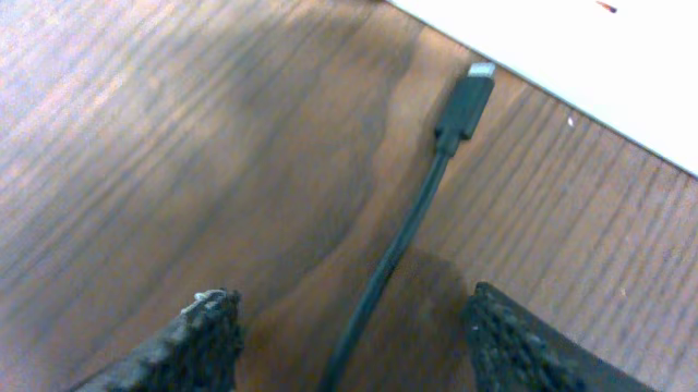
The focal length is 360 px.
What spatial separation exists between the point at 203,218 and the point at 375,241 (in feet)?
0.183

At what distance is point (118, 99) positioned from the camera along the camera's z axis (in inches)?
5.19

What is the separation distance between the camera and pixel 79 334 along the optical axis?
106 millimetres

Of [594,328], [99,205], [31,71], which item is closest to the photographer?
[594,328]

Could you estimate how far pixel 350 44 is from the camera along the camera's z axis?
130mm

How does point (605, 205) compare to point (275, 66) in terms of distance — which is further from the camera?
point (275, 66)

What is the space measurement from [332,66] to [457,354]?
102mm

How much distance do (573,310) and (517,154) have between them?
0.157ft

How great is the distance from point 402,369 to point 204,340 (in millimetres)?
53

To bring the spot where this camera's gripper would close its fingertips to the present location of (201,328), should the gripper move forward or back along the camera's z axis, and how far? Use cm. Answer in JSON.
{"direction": "back", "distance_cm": 2.2}

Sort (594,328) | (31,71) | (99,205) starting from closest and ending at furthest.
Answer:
1. (594,328)
2. (99,205)
3. (31,71)

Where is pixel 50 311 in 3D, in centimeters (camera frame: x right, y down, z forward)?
(-9.2, 3.7, 10.9)

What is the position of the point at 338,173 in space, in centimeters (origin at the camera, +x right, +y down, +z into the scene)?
(-0.2, -0.7, 11.5)

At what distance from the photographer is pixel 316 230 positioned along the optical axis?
0.110m

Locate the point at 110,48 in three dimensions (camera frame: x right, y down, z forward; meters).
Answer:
(-0.094, -0.058, 0.140)

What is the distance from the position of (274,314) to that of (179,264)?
0.113ft

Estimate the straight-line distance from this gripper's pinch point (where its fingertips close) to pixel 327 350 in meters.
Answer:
0.011

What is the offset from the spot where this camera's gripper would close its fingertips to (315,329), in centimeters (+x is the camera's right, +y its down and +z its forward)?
(-0.8, 0.4, 0.6)

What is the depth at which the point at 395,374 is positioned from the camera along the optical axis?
9.5 cm

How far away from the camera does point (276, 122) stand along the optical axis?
0.123m

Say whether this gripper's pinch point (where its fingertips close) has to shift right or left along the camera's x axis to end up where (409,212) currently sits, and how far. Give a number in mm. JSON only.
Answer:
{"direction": "right", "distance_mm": 20}

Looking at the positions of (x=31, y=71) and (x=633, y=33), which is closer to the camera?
(x=633, y=33)

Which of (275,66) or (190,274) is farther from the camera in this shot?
(275,66)

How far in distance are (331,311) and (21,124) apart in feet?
0.446

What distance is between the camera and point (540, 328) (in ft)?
0.227

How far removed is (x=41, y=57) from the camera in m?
0.141

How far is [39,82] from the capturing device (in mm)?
137
